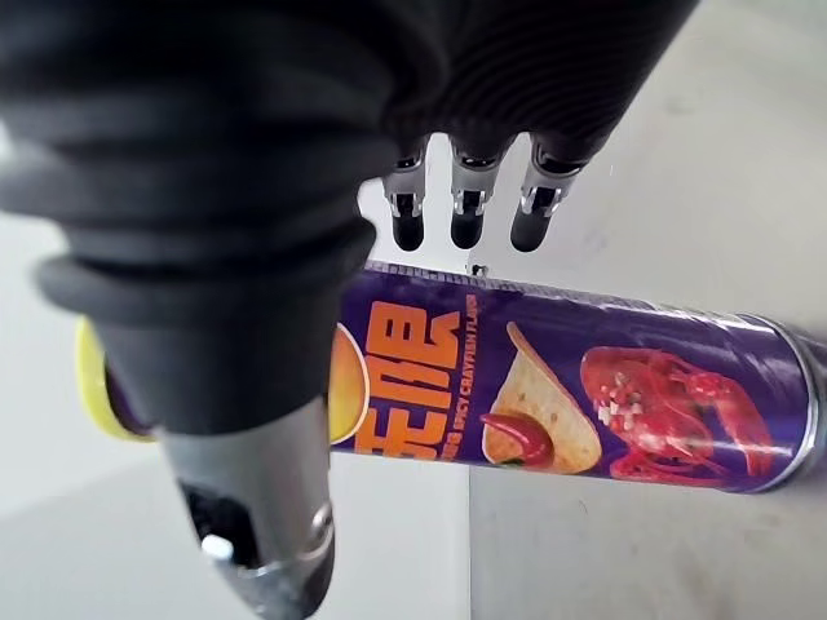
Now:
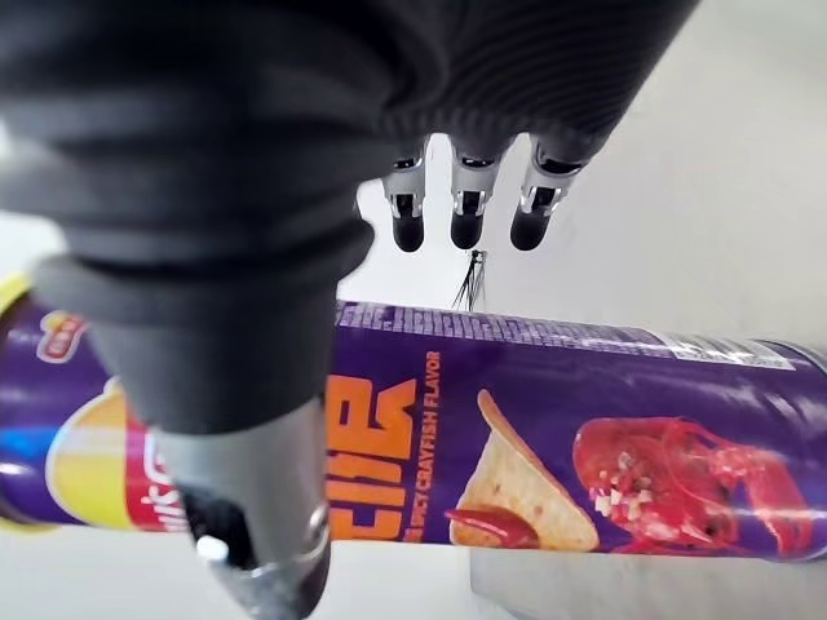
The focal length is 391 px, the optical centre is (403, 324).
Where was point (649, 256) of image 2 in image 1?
[697, 269]
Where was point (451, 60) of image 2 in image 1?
on the gripper
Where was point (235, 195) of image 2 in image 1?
on the gripper
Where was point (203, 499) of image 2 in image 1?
on the gripper
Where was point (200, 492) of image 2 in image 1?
on the gripper
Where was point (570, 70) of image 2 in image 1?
on the gripper
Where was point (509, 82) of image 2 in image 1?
on the gripper
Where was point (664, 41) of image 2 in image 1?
on the gripper
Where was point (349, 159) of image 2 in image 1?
on the gripper
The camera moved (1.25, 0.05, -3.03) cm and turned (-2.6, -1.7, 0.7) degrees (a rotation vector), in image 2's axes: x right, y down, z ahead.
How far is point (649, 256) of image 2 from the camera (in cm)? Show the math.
In image 1: (697, 269)
Lens distortion: small
Without the rotation = (697, 269) rotated by (2.6, 1.7, -0.7) degrees = (717, 245)
Shift in x = 717 - 649 = 68 px
Pixels from centre = 717 - 403 = 314 px
Depth = (focal length * move right - pixels from centre * move ahead) / shift = (391 * 1.25 - 314 * (-3.03)) / 68 = (488.75 - (-951.42)) / 68 = 1440.17 / 68 = 21.2 cm
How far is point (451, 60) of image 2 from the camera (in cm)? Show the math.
In image 1: it moves with the camera, so can't triangulate
Depth by eye ~ 5.7 cm
